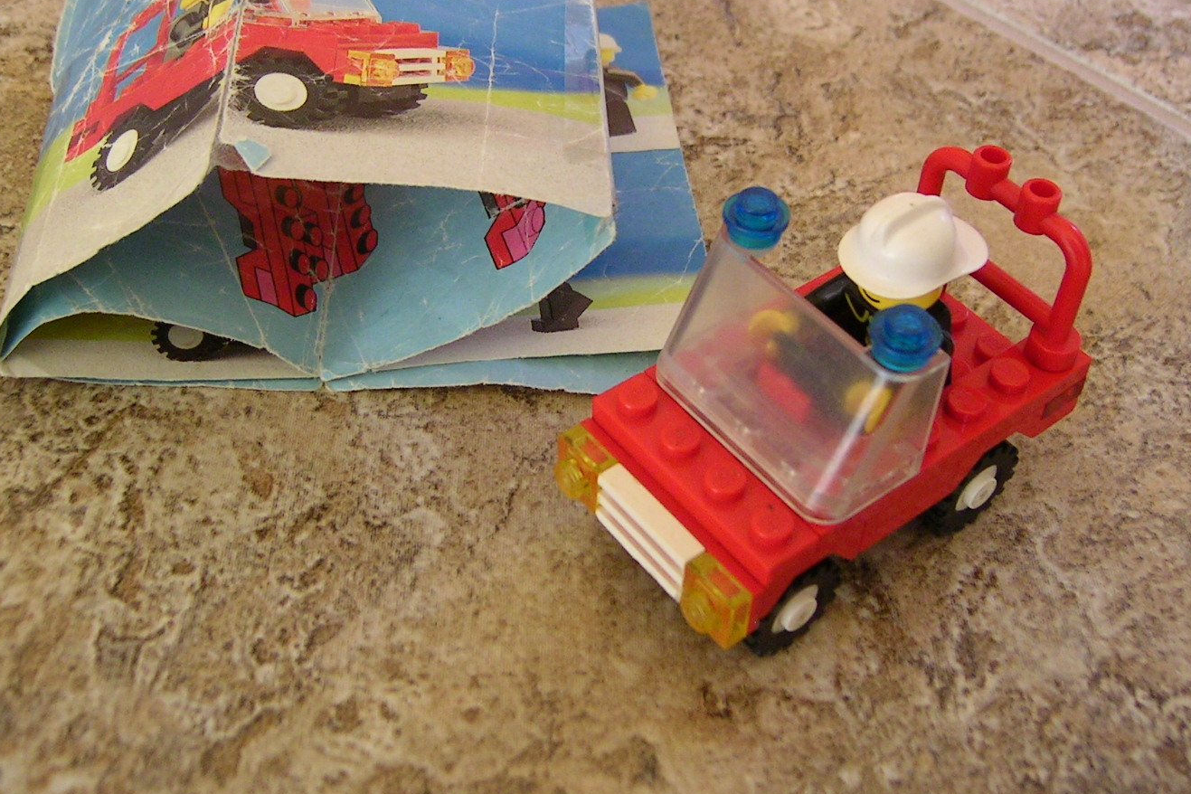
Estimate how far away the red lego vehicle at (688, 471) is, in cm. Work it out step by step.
Endpoints: (631, 558), (1080, 230)
True size ≈ 6.8 cm
Size in pixels = sqrt((1080 - 631)^2 + (558 - 230)^2) = 556 px
Focal length ≈ 1500 px
Depth = focal length * true size / size in pixels = 1500 * 6.8 / 556 = 18.3 cm
